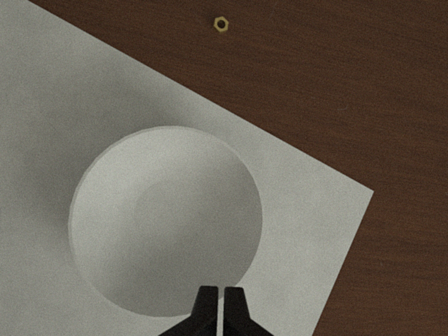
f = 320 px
**Question:** Depth of the spot at [13, 74] from the viewer in centimetres? Number only.
**Answer:** 33.3

**Question:** Which object, the nut at pixel [223, 22] or the spot at [101, 290], has more distance to the camera?
**Answer:** nut at pixel [223, 22]

**Question:** Find the distance between the spot at [196, 103] and the camera. [centimetres] Number only.
**Answer:** 38.0

**Question:** distance camera the bowl at pixel [166, 221]
[centimetres] Number only.
**Answer:** 37.1

**Question:** What's the distance to the spot at [144, 43] from the camera position in centimetres? Number only.
**Answer:** 36.5

